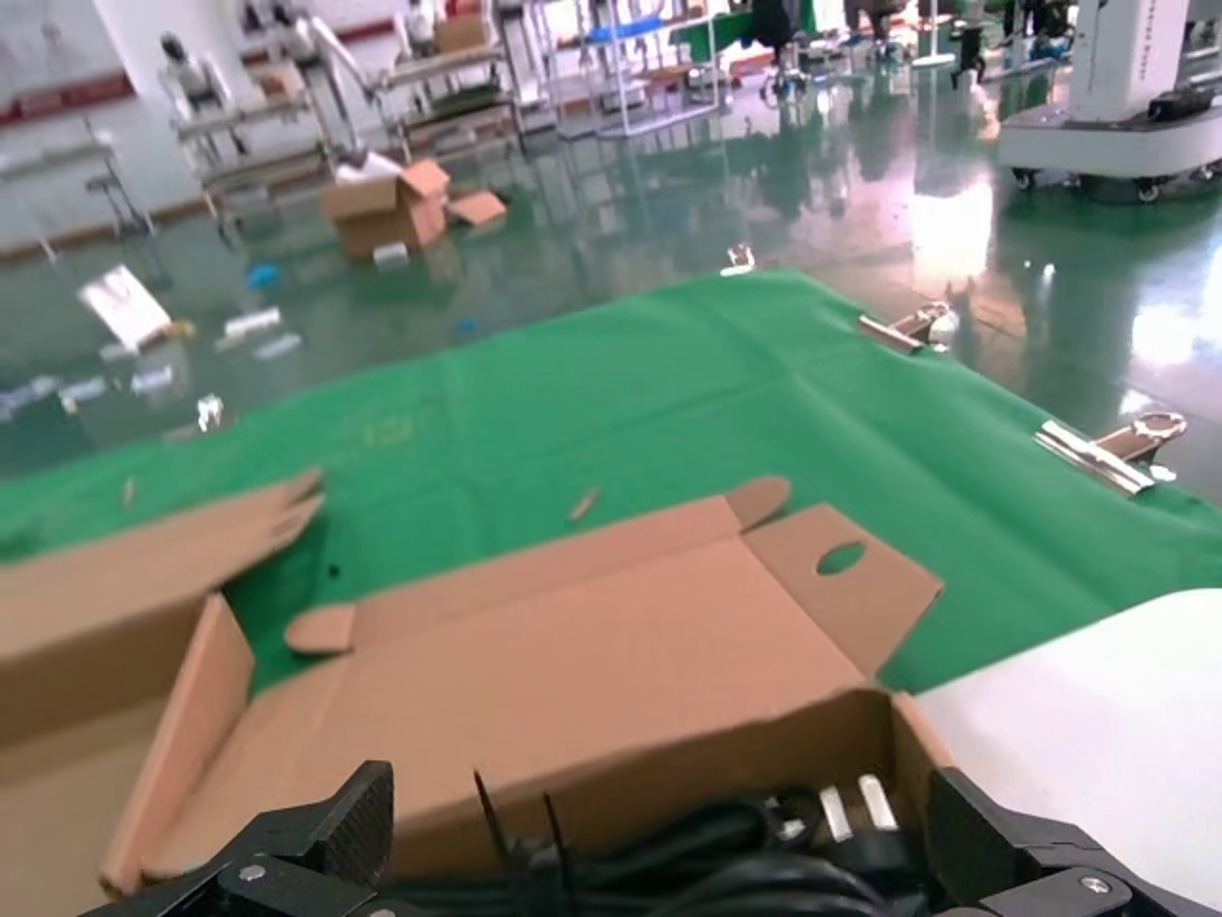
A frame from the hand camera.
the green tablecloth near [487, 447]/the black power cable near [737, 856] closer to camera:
the black power cable
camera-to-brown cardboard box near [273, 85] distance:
5741 millimeters
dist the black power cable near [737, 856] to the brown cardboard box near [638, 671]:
90 millimeters
